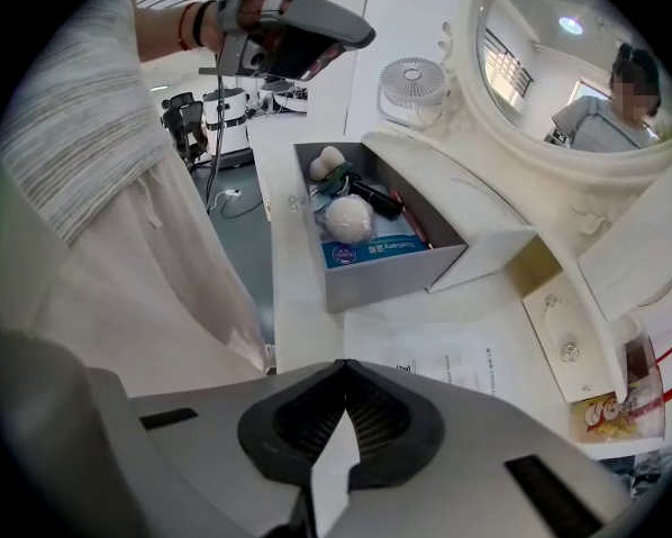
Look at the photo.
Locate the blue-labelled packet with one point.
column 370, row 251
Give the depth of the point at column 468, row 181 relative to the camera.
roughly 18.0 centimeters
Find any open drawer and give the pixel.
column 387, row 280
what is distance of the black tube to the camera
roughly 19.7 centimeters
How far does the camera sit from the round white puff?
roughly 13.9 centimeters
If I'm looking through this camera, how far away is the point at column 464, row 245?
roughly 10.6 centimeters
